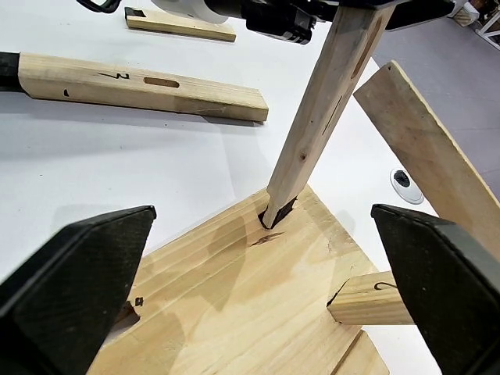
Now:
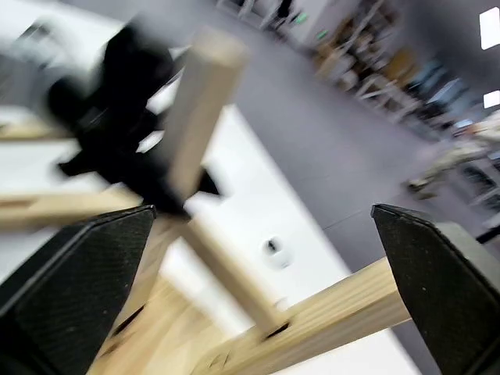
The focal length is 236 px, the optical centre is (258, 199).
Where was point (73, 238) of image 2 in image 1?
on the gripper
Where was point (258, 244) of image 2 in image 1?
[387, 173]
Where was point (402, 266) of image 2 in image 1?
on the gripper
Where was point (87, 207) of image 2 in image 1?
[226, 97]
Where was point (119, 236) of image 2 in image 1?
on the gripper
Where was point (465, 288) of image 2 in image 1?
on the gripper
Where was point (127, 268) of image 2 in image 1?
on the gripper
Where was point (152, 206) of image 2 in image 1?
on the gripper
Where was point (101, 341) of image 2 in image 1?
on the gripper
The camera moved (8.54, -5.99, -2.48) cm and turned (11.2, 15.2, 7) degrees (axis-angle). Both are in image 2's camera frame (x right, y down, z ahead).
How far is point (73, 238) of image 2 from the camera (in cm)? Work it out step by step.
Match in image 1: it moves with the camera, so can't triangulate
Depth ~ 6.1 cm
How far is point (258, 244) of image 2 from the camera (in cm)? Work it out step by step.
Match in image 1: (387, 173)
Lens distortion: small
Without the rotation = (387, 173) rotated by (-11.2, -15.2, -7) degrees = (313, 209)
Shift in x = 313 - 258 = 55 px
Pixels from centre = 313 - 258 = 55 px
Depth = (focal length * move right - pixels from centre * move ahead) / shift = (236 * 8.54 - 55 * (-2.48)) / 55 = (2015.44 - (-136.4)) / 55 = 2151.84 / 55 = 39.1 cm
